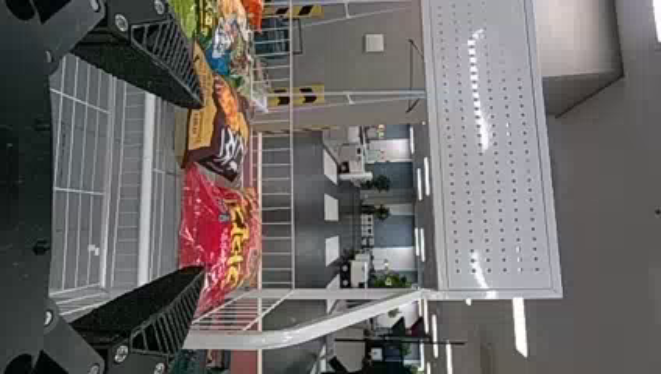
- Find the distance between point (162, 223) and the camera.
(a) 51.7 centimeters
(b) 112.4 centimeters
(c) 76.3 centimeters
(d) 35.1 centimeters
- d
